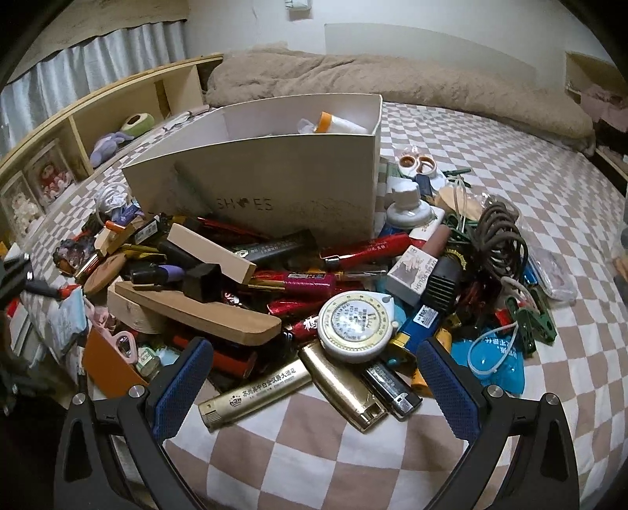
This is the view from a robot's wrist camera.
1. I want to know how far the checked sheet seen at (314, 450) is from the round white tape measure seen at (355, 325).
My estimate is 87 millimetres.
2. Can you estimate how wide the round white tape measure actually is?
It's about 54 millimetres across.
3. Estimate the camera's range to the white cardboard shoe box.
Somewhere near 200 millimetres.
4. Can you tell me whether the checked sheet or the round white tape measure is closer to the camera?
The checked sheet is in front.
